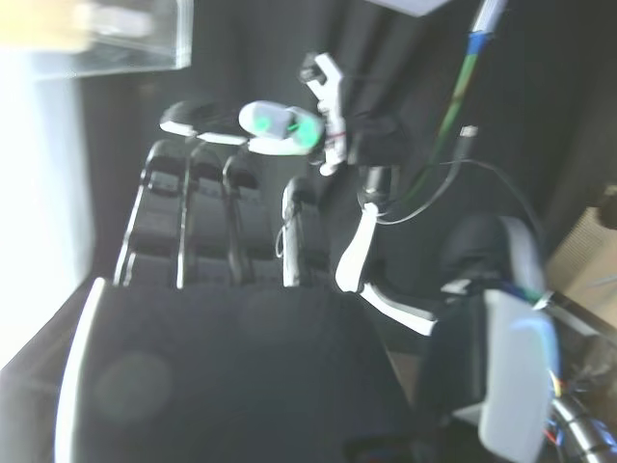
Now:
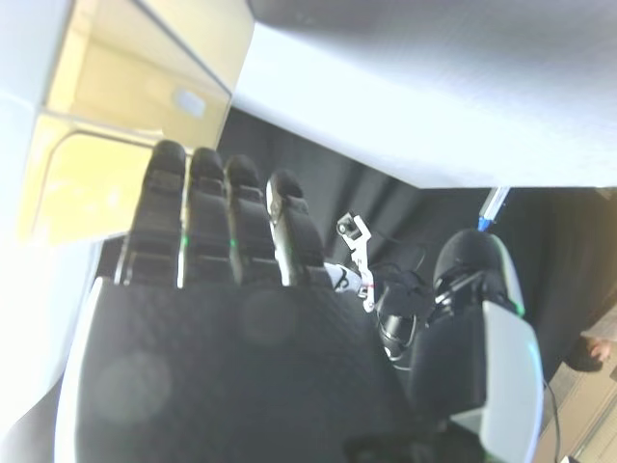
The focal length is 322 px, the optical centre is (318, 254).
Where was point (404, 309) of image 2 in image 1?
[381, 157]
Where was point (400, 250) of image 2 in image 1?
[402, 101]
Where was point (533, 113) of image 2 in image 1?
out of view
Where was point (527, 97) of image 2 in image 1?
out of view
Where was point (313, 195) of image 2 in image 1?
[294, 42]
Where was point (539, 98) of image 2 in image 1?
out of view
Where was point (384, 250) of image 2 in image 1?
[383, 103]
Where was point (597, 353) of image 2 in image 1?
out of view
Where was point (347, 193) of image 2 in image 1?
[334, 34]
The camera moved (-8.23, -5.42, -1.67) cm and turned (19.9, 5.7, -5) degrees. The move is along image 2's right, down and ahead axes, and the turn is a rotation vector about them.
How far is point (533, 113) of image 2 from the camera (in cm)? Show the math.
Match in image 1: out of view, so can't triangulate
Depth by eye ≈ 19.8 cm
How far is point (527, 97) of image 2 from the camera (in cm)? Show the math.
Match in image 1: out of view, so can't triangulate
Depth by eye ≈ 18.5 cm
